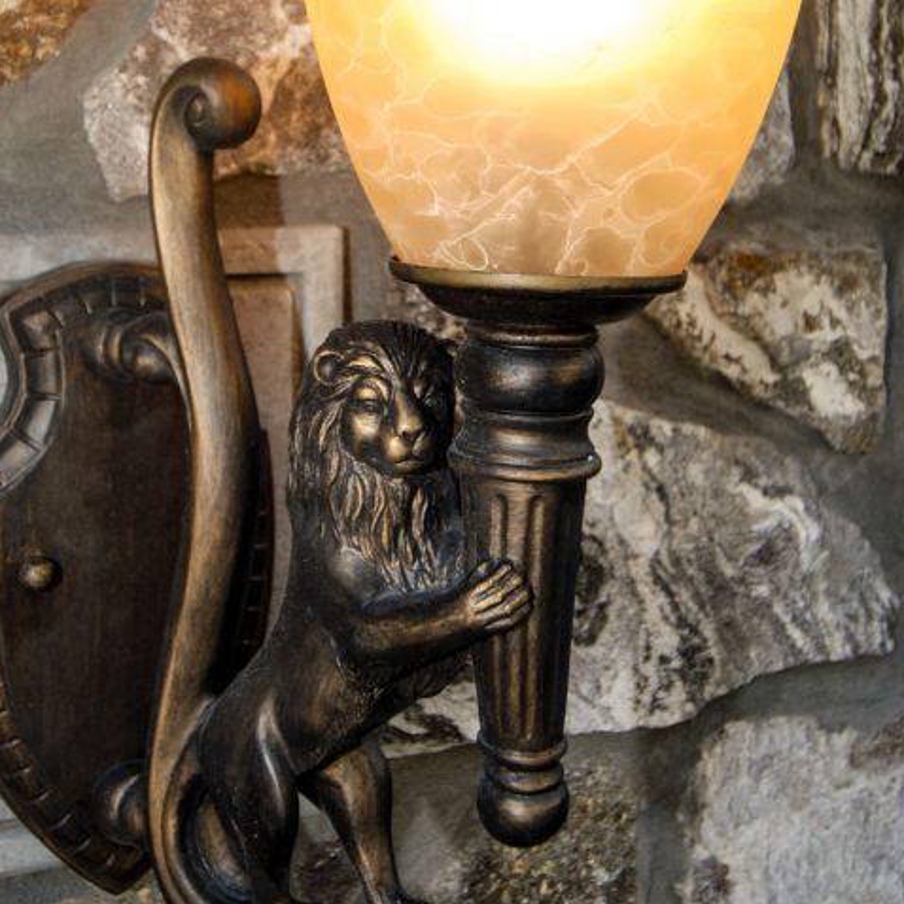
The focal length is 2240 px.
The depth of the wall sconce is 55.9 centimetres.
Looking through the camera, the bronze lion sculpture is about 61.6 centimetres away.
